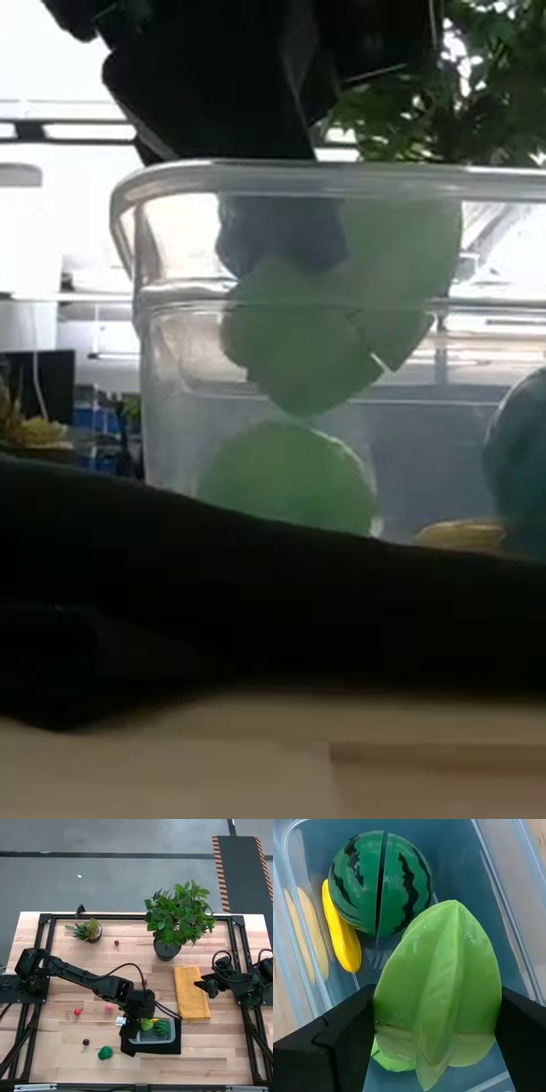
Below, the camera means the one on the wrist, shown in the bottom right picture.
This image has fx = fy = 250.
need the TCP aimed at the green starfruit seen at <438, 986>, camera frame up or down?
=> Up
